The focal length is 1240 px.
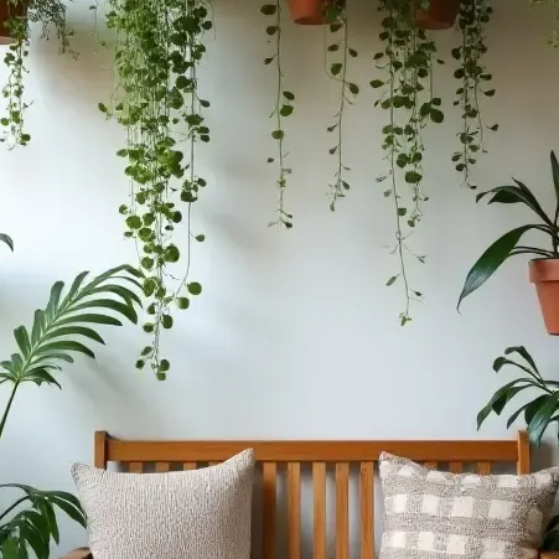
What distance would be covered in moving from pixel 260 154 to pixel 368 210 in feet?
1.06

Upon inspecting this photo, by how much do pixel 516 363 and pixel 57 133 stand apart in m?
1.35

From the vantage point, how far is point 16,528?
291 centimetres

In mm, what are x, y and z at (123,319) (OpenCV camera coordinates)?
(-412, 106, 3307)

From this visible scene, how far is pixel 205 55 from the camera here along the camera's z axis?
11.0ft

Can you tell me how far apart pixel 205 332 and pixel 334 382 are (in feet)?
1.21

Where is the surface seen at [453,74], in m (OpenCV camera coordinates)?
(0.46, -0.54, 3.31)

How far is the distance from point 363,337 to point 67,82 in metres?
1.04

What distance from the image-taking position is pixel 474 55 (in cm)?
327

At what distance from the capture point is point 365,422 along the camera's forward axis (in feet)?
10.8

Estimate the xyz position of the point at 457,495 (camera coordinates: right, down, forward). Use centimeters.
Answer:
(43, 52, 298)

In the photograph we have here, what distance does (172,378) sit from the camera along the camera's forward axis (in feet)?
10.9

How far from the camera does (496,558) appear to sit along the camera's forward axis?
2.88m

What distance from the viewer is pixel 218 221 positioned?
333 cm

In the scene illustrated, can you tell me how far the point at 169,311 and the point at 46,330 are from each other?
39 centimetres

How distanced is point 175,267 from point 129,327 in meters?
0.20

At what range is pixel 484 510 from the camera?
2.94 meters

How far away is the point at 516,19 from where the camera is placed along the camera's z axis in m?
3.34
